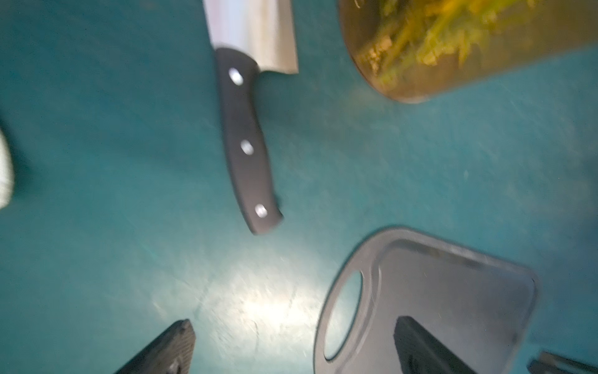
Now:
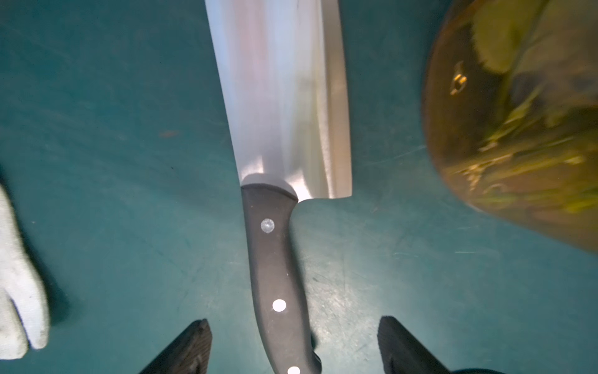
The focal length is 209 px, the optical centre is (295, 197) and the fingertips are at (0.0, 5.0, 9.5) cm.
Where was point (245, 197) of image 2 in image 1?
[217, 57]
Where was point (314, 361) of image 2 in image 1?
[278, 212]
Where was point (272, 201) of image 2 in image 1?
[237, 57]
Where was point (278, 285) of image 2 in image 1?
[244, 129]
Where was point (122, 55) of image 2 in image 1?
out of view
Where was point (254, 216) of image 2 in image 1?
[223, 67]
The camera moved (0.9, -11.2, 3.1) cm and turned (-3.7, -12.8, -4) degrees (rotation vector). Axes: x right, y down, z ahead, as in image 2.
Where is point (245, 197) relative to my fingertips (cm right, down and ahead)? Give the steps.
In image 1: (217, 57)
Lens distortion: small
With the camera's turn undone = (217, 57) rotated by (3.7, 12.8, 4) degrees = (275, 41)
Shift in y = 41 - 197 = -156 px
Pixels from centre = 41 - 197 = -156 px
Depth = (focal length * move down - pixels from centre * move ahead) / shift = (209 * (-11.2) - (-156) * 3.1) / (-156) = (-2340.8 - (-483.6)) / (-156) = -1857.2 / (-156) = 11.9 cm
Right of the camera = (x - centre x) * depth / focal length = (245 - 295) * 11.9 / 209 = -2.8 cm
Down from the camera = (y - centre y) * depth / focal length = (197 - 197) * 11.9 / 209 = 0.0 cm
Offset = (right, down, depth) - fingertips = (-2.8, 0.0, 11.9) - (0.0, 5.0, 9.5) = (-2.8, -5.0, 2.4) cm
Between the fingers? no
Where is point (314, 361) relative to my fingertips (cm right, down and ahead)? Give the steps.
In image 1: (278, 212)
Lens distortion: small
With the camera's turn undone = (278, 212) rotated by (3.7, 12.8, 4) degrees = (324, 199)
Shift in y = 199 - 361 = -162 px
Pixels from centre = 199 - 197 = 2 px
Depth = (focal length * move down - pixels from centre * move ahead) / shift = (209 * (-11.2) - 2 * 3.1) / (-162) = (-2340.8 - 6.2) / (-162) = -2347 / (-162) = 14.5 cm
Right of the camera: about 1.3 cm
Down from the camera: about 10.6 cm
Offset = (right, down, depth) - fingertips = (1.3, 10.6, 14.5) - (0.0, 5.0, 9.5) = (1.3, 5.6, 5.0) cm
Between the fingers? no
